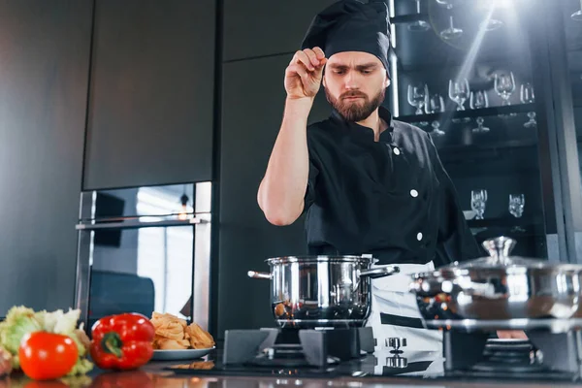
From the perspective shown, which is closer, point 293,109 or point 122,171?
point 293,109

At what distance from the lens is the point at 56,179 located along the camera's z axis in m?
2.43

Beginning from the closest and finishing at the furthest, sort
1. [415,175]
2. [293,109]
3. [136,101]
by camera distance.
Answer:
1. [293,109]
2. [415,175]
3. [136,101]

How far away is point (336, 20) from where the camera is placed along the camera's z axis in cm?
159

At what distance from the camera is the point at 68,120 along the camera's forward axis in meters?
2.47

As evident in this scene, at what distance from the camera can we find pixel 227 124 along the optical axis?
2.20m

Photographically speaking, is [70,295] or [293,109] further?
[70,295]

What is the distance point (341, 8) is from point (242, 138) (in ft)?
2.39

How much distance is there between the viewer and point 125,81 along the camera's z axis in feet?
7.89

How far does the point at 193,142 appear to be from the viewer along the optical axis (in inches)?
87.7

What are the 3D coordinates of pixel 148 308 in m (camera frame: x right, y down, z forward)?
(-0.51, 0.41, 2.21)

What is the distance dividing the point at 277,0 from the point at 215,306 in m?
1.11

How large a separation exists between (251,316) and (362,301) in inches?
49.2

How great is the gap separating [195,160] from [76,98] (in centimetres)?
64

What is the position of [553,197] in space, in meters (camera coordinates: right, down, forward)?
(0.83, 0.01, 1.95)

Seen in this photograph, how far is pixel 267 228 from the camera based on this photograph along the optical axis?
210cm

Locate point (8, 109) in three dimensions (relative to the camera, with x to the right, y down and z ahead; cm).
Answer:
(-119, -36, 259)

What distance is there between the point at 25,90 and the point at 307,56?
198 centimetres

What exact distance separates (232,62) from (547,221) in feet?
3.96

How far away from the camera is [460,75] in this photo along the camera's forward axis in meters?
2.22

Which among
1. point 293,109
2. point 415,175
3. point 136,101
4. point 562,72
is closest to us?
point 293,109

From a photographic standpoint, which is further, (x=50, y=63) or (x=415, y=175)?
(x=50, y=63)

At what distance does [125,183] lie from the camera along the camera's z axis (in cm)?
231
